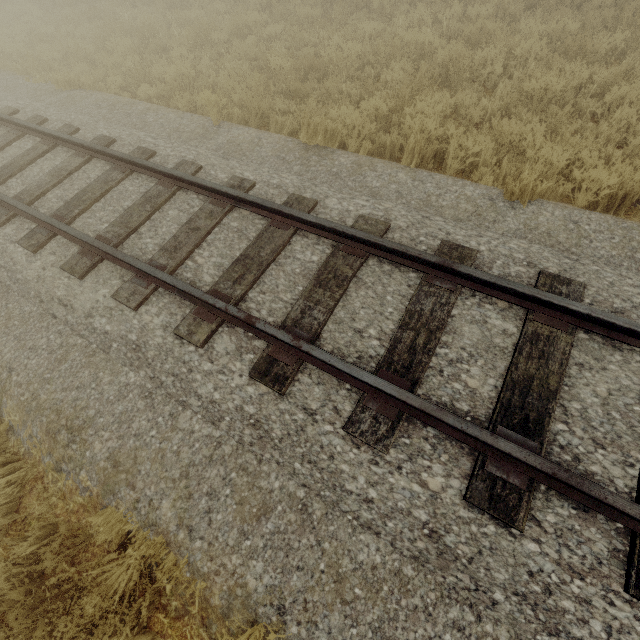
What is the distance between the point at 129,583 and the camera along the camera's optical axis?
267cm

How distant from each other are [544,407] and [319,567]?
2.29 m

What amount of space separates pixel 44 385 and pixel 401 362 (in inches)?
157

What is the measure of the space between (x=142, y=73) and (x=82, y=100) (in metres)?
1.61

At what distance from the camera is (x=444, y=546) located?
2.43 metres

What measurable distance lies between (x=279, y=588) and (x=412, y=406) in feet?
5.81

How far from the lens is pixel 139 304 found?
12.6ft

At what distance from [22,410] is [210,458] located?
239cm

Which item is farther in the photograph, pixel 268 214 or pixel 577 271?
pixel 268 214

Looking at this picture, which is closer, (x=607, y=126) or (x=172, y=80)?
(x=607, y=126)

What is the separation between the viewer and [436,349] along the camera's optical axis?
3.18m

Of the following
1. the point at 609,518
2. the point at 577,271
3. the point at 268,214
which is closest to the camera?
the point at 609,518

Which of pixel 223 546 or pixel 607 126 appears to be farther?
pixel 607 126

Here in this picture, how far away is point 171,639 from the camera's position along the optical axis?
2791 millimetres

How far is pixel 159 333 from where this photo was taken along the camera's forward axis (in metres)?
3.64

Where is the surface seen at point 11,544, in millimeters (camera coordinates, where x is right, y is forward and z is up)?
(-3241, 3361, -2358)

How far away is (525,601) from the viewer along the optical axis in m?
2.24

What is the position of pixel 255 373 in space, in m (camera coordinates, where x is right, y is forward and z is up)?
(-0.65, 3.20, -0.54)

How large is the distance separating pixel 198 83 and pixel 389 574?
9.66m

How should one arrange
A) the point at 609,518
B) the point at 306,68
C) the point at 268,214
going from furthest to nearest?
1. the point at 306,68
2. the point at 268,214
3. the point at 609,518

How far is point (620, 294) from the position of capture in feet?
10.7

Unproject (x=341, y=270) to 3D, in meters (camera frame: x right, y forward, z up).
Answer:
(0.25, 3.73, 0.58)

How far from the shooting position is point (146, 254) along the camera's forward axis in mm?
4309
